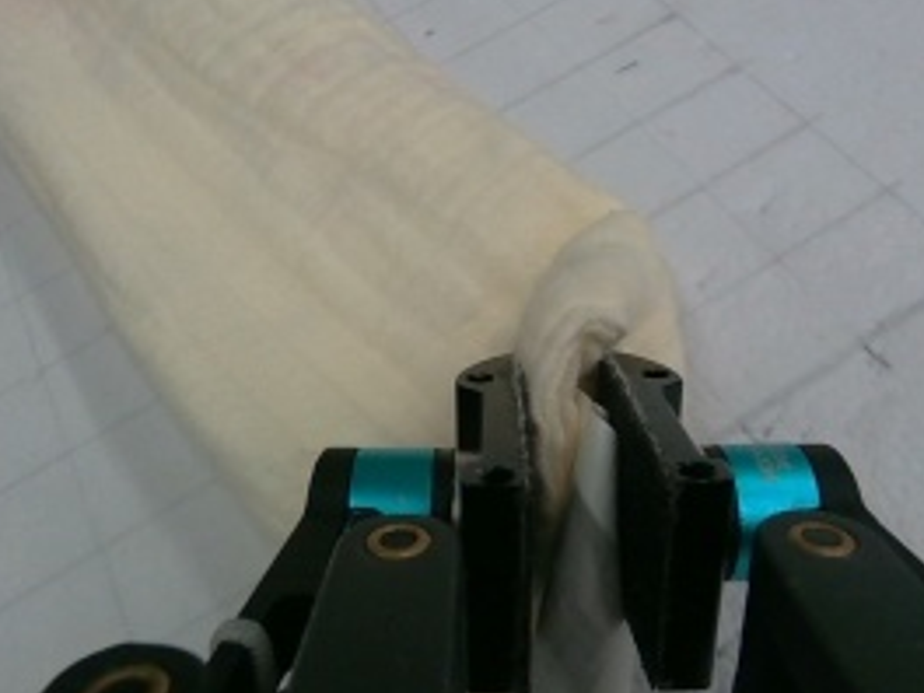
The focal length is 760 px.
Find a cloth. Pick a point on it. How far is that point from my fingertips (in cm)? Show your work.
Where the fingertips would meet: at (542, 435), depth: about 11.2 cm
Cloth: at (337, 243), depth: about 13.5 cm
Ahead = object depth - fingertip depth = 13.5 - 11.2 = 2.3 cm
Right of the fingertips: about -3.4 cm
Down from the fingertips: about -3.3 cm
Total distance = sqrt(ahead^2 + right^2 + down^2) = sqrt(2.3^2 + (-3.4)^2 + (-3.3)^2) = 5.3 cm
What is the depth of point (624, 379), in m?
0.09
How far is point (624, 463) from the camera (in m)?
0.09
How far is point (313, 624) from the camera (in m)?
0.06
